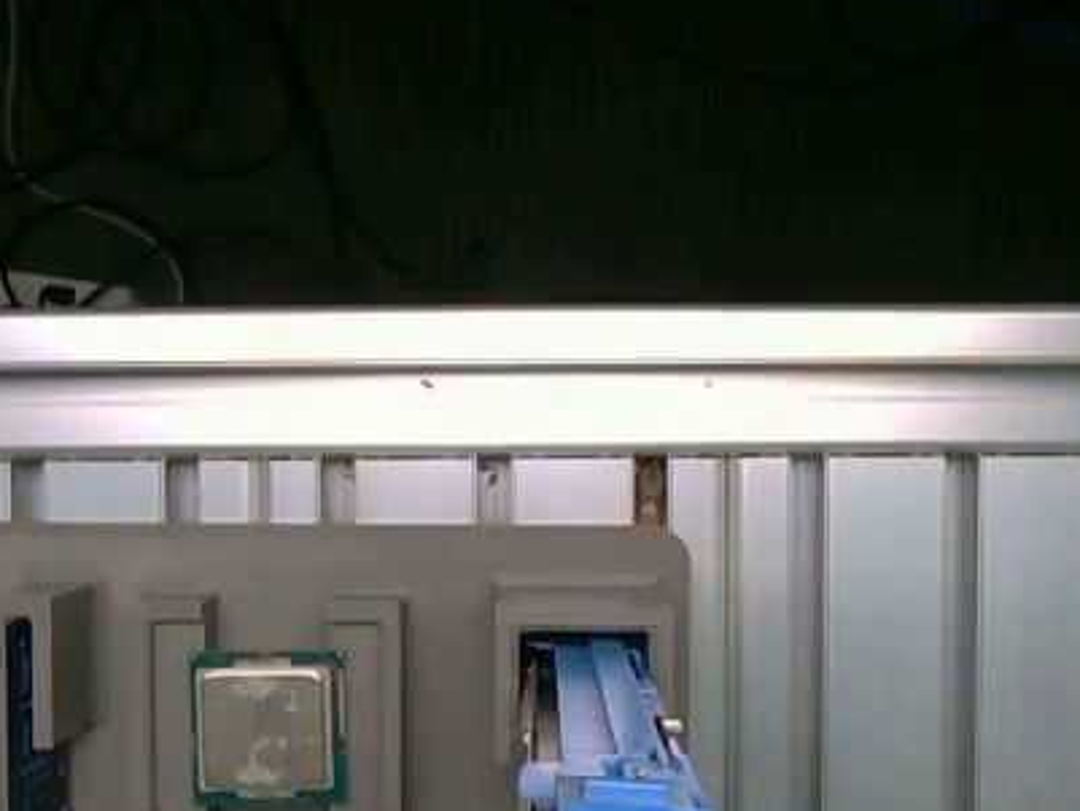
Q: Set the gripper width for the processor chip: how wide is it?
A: 3.5 centimeters.
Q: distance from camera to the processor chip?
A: 25.2 centimeters.
